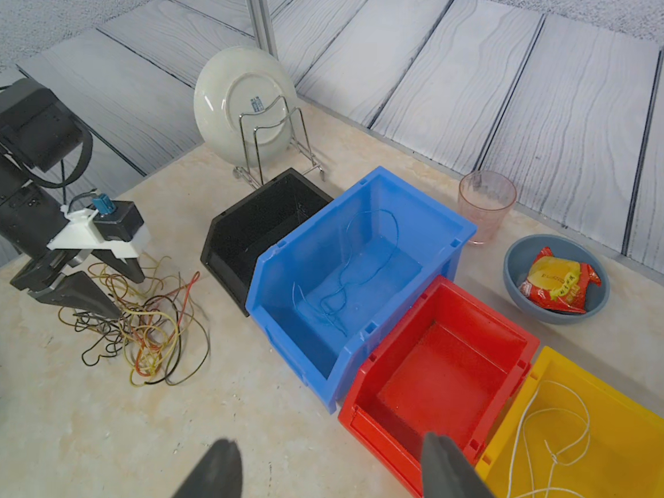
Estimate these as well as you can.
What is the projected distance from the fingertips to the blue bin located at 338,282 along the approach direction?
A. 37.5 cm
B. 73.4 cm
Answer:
A
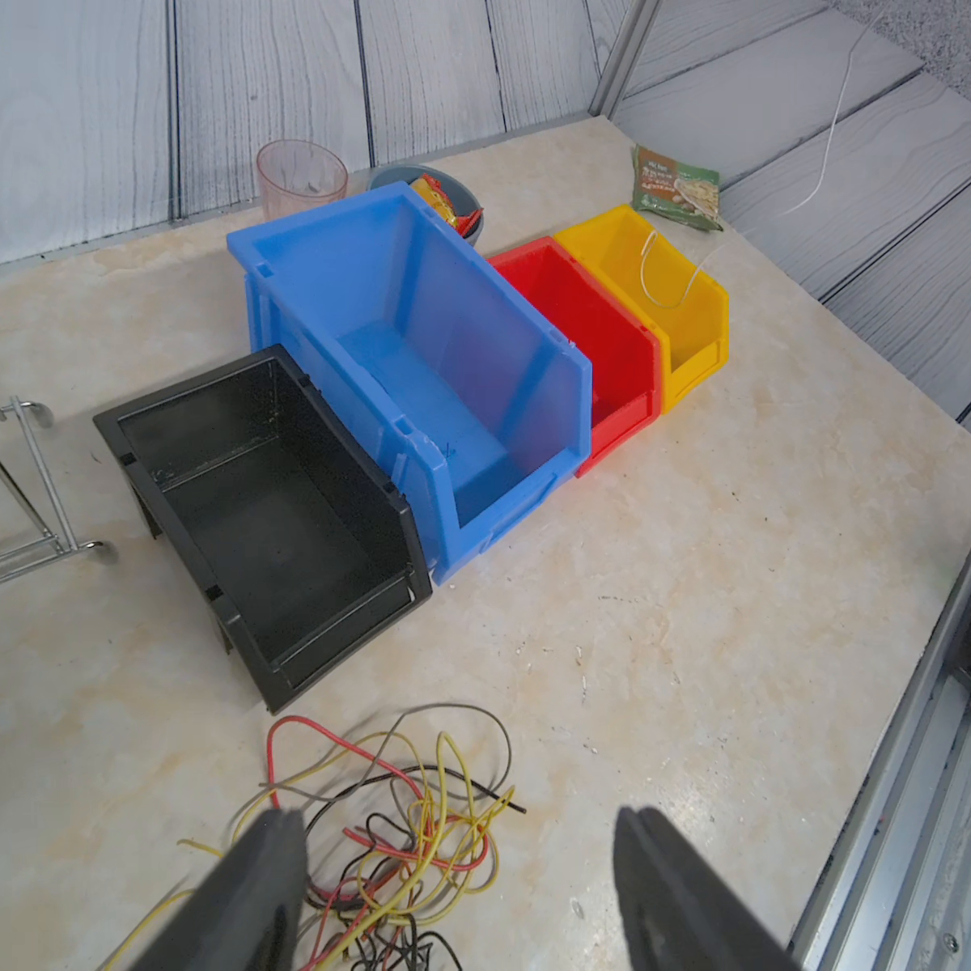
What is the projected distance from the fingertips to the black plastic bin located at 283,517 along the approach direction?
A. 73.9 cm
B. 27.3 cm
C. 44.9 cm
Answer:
B
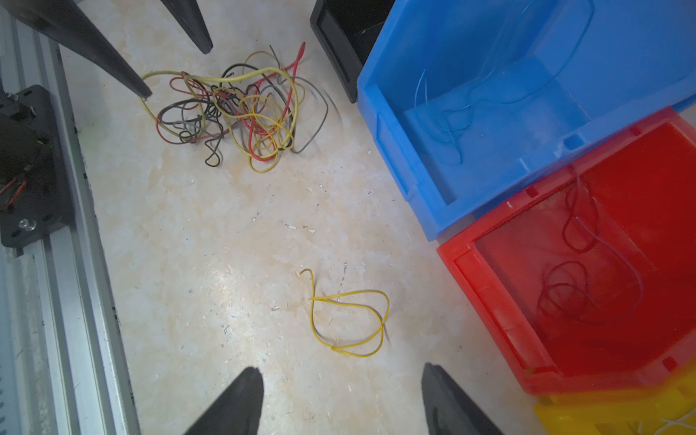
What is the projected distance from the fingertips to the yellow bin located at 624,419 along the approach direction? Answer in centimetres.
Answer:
1.8 cm
